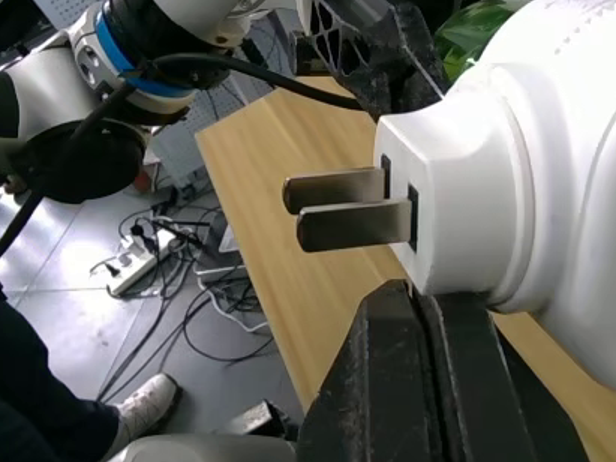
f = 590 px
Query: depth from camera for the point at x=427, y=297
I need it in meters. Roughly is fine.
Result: Its depth is about 0.08 m.
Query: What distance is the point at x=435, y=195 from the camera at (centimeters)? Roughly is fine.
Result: It's 8 cm away.
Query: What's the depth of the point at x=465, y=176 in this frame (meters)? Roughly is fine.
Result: About 0.08 m from the camera.
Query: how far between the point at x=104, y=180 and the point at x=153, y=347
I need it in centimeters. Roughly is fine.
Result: They're about 99 cm apart.
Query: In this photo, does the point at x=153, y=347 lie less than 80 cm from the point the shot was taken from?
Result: Nope
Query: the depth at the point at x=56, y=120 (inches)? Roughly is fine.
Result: Estimated at 12 in.
